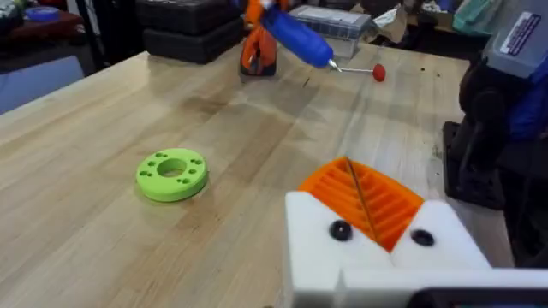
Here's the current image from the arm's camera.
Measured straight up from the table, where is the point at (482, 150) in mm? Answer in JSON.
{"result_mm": 52}
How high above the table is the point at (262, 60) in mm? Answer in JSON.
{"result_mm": 41}
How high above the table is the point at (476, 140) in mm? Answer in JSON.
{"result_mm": 68}
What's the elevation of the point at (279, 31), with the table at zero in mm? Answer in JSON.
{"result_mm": 144}
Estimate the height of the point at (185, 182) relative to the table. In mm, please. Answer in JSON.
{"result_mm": 17}
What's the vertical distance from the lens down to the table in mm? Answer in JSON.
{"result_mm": 286}
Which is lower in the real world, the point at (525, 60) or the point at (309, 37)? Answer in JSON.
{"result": "point at (309, 37)"}
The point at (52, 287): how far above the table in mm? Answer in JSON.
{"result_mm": 0}
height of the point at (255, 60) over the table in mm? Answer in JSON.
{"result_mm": 41}
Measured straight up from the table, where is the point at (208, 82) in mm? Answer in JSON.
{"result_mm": 0}
